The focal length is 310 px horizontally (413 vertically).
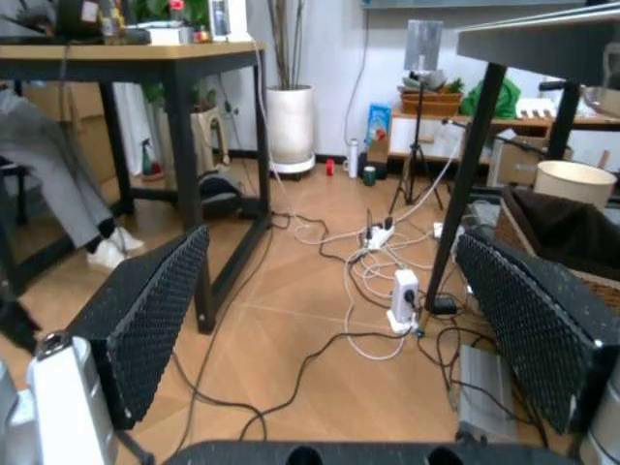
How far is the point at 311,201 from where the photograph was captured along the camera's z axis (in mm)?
2034

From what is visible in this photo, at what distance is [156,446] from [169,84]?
73.6cm

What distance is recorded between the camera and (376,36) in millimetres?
2290

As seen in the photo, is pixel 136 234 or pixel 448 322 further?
pixel 136 234

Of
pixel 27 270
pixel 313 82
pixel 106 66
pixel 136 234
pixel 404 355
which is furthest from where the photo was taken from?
pixel 313 82

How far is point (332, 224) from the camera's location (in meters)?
1.792

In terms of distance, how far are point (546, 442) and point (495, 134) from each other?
159.2cm

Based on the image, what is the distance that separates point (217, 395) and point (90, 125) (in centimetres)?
207.1

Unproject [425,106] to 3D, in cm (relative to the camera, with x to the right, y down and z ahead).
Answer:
(77.5, -62.6, 206.3)

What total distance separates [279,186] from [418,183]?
991 mm

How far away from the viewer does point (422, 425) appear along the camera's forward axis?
86.4 centimetres

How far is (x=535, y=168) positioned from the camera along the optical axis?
1833 mm

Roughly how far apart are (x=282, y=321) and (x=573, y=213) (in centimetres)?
111.4

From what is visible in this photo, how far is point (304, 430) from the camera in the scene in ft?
2.799

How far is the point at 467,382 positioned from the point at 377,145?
1.588 meters

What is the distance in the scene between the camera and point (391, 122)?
2.151m

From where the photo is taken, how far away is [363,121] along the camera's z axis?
8.156 feet

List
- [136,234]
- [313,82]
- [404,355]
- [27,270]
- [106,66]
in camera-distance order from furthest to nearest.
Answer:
[313,82] → [136,234] → [27,270] → [404,355] → [106,66]

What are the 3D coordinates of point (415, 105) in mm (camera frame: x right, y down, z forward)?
(717, -642, 2101)

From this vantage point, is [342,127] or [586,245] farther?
[342,127]

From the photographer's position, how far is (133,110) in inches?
90.78

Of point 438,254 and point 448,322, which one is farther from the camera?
point 448,322

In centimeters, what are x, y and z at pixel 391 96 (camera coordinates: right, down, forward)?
(63.7, -77.9, 238.6)
